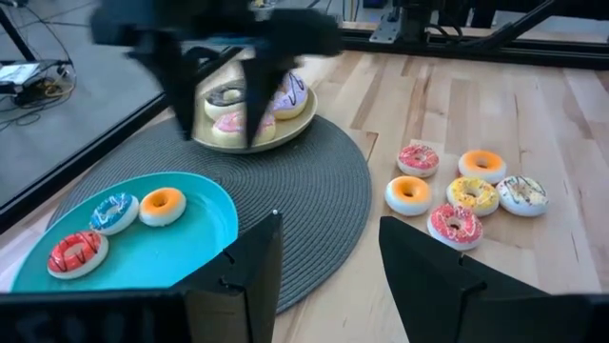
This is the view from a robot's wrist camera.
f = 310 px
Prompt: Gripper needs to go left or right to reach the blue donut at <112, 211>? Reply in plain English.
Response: It's left for the blue donut at <112, 211>.

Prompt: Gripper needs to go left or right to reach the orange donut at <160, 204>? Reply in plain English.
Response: It's left for the orange donut at <160, 204>.

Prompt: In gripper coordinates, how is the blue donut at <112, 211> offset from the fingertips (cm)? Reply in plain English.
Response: In the end effector's own frame, reaching the blue donut at <112, 211> takes a move of 21.3 cm left, 9.0 cm down and 18.8 cm forward.

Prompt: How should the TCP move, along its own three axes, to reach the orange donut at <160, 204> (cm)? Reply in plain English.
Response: You'd move 17.3 cm left, 9.1 cm down and 20.9 cm forward.

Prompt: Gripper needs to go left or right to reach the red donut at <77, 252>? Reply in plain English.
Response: It's left for the red donut at <77, 252>.

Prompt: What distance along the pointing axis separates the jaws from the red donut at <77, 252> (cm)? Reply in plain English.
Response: 14.7 cm forward.

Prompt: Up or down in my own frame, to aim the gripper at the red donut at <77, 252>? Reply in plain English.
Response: For pointing at the red donut at <77, 252>, the required vertical shift in the gripper's frame is down.

